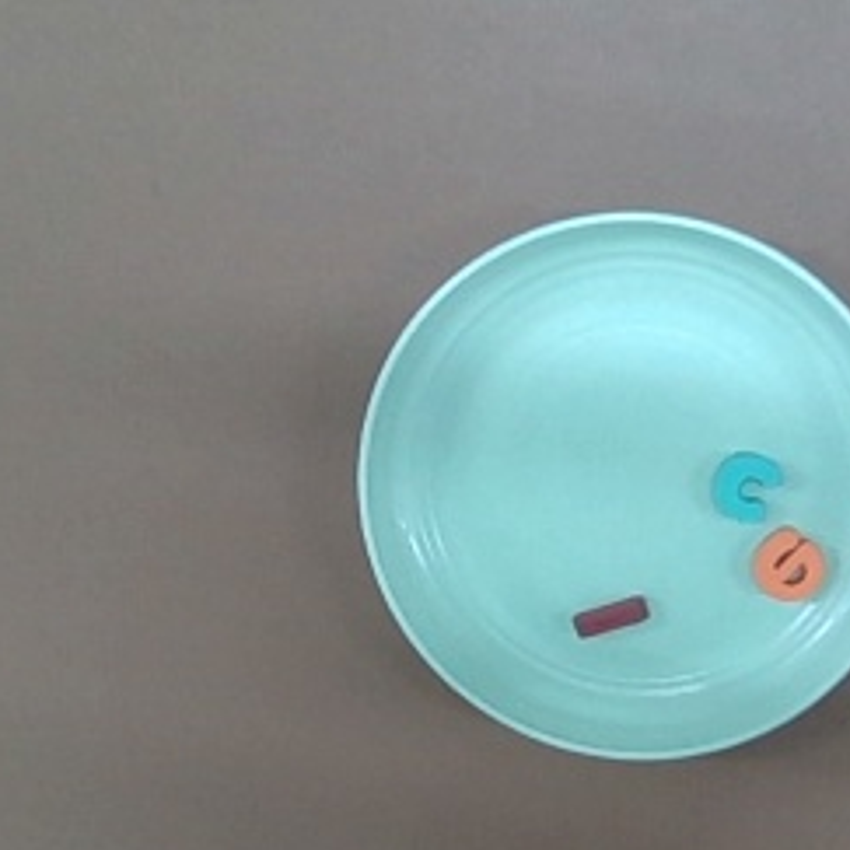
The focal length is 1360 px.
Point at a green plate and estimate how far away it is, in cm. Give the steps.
Position in the image: (564, 397)
Endpoints: (638, 215), (638, 757)
Apparent size = 757 - 215 = 542 px
Real size ≈ 19.5 cm
Depth = focal length × real size / apparent size = 1360 × 19.5 / 542 = 48.9 cm
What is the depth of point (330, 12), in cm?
46.8
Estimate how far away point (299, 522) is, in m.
0.523
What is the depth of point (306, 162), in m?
0.484
